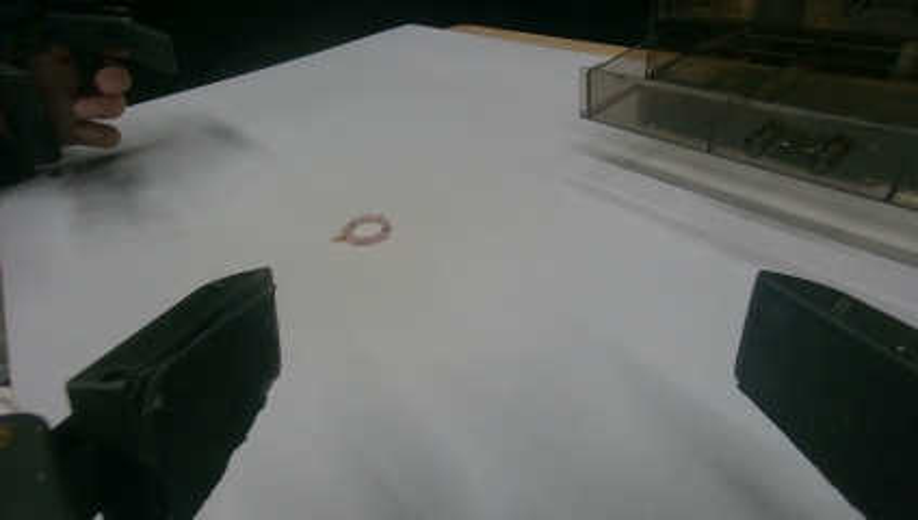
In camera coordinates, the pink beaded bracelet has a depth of 26.4cm.
